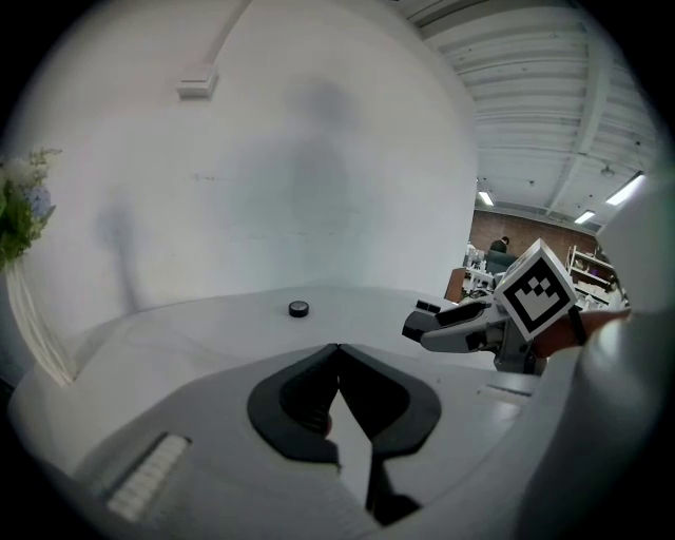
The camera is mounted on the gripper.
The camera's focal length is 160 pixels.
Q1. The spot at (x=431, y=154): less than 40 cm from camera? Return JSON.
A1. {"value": false}

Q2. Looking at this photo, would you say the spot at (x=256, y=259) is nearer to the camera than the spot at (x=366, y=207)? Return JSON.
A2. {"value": true}

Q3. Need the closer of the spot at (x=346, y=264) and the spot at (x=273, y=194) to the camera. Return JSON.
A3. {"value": "spot at (x=273, y=194)"}

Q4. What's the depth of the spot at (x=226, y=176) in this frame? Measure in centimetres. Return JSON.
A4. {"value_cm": 31.4}

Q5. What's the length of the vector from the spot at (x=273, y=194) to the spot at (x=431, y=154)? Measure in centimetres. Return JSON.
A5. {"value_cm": 84.6}

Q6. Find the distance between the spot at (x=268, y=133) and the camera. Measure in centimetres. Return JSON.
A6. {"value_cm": 32.4}

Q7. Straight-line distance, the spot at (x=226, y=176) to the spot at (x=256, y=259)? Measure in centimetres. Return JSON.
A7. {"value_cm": 23.5}

